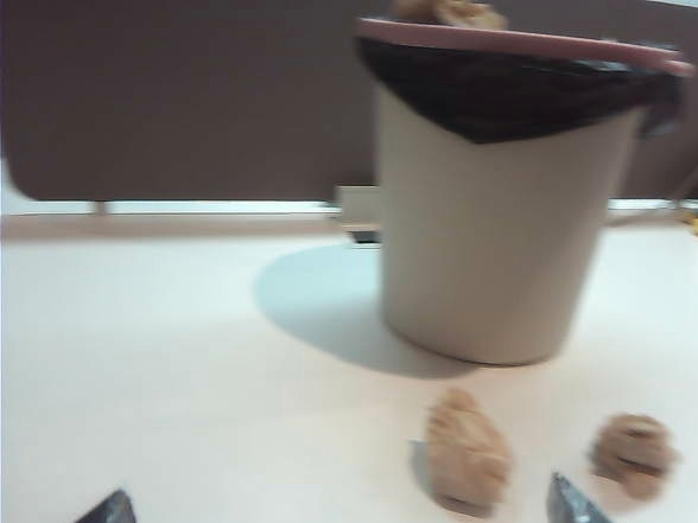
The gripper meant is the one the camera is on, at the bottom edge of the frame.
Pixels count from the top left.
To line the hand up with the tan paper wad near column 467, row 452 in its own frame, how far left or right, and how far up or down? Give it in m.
right: 0.053 m, down: 0.161 m
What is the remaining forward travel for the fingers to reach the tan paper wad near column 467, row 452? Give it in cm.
around 16.6 cm
